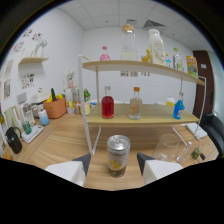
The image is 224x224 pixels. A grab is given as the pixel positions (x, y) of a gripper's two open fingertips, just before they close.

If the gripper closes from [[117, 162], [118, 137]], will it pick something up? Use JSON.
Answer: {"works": false, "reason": "blocked"}

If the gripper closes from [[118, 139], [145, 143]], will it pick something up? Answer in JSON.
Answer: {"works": false, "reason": "misses"}

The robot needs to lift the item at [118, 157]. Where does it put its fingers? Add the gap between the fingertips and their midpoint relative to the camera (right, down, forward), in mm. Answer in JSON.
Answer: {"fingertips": [[103, 149], [133, 150]], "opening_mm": 73, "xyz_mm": [16, 93, 200]}

